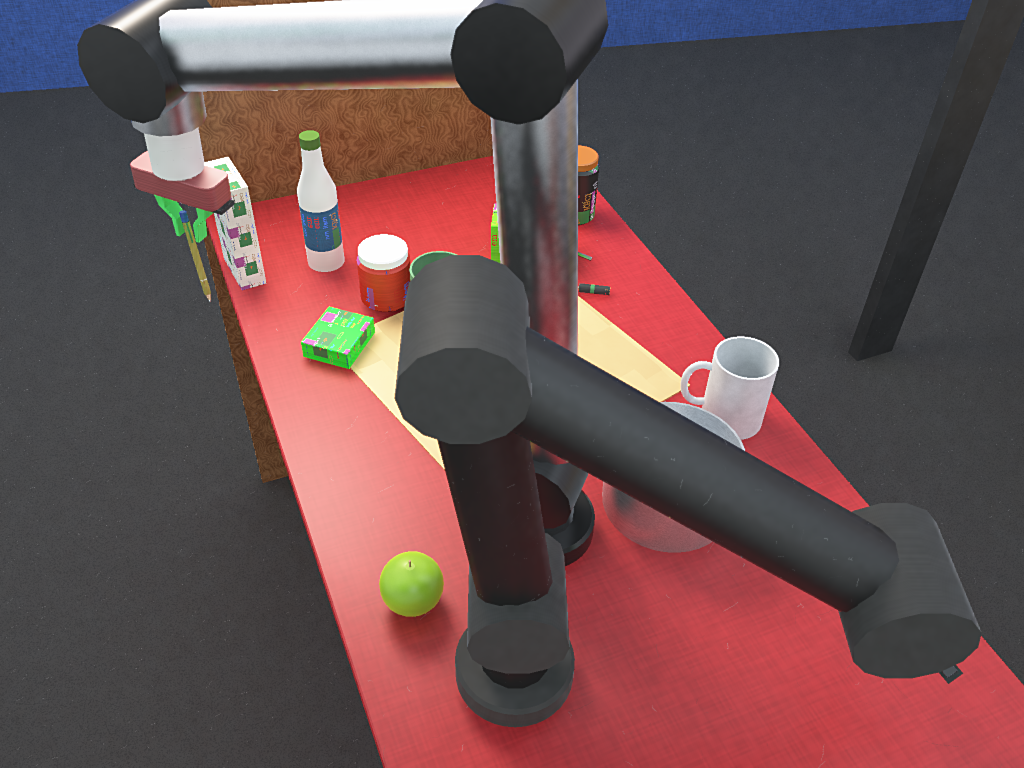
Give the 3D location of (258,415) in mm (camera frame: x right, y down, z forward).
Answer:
(-539, 67, 2052)

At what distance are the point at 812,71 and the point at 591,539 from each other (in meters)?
3.102

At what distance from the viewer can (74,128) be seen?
330.8 cm

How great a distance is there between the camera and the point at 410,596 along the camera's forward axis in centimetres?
106.9

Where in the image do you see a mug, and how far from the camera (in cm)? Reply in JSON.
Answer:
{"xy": [733, 390], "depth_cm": 126.7}

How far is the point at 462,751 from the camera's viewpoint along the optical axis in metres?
0.999

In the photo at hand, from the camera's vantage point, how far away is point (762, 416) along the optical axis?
1.317 m

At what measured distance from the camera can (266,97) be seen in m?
1.600

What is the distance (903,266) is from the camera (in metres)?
2.333

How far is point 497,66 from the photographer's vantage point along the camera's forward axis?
0.751 meters

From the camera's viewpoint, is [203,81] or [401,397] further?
[203,81]

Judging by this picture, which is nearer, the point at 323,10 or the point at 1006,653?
the point at 323,10

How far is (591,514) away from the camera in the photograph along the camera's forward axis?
118.2 centimetres

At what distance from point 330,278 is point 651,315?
51.9cm

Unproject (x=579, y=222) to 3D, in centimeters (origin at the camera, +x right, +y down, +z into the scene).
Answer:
(11.7, -28.1, 167.8)

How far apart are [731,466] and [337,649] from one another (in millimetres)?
1341

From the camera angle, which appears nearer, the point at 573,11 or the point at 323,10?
the point at 573,11

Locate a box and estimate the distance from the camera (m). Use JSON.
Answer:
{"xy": [239, 231], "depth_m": 1.467}

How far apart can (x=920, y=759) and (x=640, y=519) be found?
38.6 cm
